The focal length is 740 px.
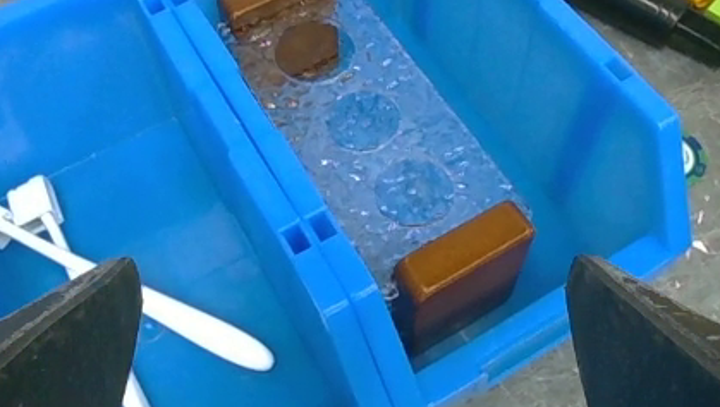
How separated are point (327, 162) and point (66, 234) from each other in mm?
156

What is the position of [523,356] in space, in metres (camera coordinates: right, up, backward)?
(0.071, -0.067, -0.326)

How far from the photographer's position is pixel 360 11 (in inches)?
14.84

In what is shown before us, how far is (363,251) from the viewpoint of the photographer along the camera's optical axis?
0.31 metres

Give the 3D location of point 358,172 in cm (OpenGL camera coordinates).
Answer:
(-0.1, 1.4, -33.2)

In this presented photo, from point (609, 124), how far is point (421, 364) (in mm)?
139

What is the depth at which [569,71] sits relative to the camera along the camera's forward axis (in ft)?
1.07

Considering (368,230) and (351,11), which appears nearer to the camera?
(368,230)

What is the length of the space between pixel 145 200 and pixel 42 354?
30.8cm

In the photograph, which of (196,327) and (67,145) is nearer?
(196,327)

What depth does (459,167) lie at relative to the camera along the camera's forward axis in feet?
1.08

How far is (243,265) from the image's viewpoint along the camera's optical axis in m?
0.38

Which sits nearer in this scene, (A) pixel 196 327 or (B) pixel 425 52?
(A) pixel 196 327

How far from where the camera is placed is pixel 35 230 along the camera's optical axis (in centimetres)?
38.6

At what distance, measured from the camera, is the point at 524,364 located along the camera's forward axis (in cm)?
33.4

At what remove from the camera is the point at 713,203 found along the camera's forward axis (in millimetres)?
398

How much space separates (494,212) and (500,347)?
5.6 cm

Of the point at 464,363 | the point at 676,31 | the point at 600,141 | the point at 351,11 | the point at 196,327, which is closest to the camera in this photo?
the point at 464,363

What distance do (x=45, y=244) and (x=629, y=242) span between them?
0.29 meters

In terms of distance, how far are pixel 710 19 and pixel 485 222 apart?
0.23 meters

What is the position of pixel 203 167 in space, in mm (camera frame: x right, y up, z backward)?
(-86, 20, -410)

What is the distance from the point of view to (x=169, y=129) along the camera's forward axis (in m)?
0.42

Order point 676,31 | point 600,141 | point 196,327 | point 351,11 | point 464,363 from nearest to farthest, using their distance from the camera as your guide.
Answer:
point 464,363, point 600,141, point 196,327, point 351,11, point 676,31
